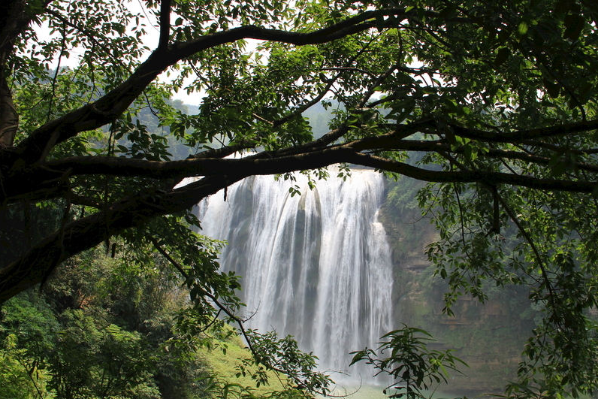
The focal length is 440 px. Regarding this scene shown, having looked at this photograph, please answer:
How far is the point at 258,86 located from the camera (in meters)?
5.46

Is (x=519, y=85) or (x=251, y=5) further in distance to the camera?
(x=251, y=5)

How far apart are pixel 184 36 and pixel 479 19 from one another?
374cm

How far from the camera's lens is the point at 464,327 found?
848 inches

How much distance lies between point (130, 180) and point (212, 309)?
142cm

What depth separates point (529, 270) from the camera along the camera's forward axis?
426 cm

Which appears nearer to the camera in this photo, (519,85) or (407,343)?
(407,343)

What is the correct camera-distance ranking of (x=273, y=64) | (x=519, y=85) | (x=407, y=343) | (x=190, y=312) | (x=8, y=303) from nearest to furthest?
(x=407, y=343) → (x=519, y=85) → (x=190, y=312) → (x=273, y=64) → (x=8, y=303)

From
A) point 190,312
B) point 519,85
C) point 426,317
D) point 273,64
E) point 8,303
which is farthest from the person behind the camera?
point 426,317

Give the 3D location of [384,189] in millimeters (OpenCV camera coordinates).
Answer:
(4980, -564, 25566)

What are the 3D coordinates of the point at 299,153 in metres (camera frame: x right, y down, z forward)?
(0.01, -0.32, 3.15)

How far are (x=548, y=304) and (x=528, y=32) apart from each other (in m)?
2.71

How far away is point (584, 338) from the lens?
154 inches

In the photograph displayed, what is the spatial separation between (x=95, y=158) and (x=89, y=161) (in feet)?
0.14

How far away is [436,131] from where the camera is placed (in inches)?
93.7

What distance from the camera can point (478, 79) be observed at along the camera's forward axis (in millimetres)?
3821

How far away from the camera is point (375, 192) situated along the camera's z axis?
24.4 meters

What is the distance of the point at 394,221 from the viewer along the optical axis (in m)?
24.2

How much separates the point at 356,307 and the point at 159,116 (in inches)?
715

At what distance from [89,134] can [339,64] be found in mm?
3057

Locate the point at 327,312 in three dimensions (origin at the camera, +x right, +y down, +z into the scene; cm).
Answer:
(139, 550, 2147)

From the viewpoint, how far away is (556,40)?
7.55ft
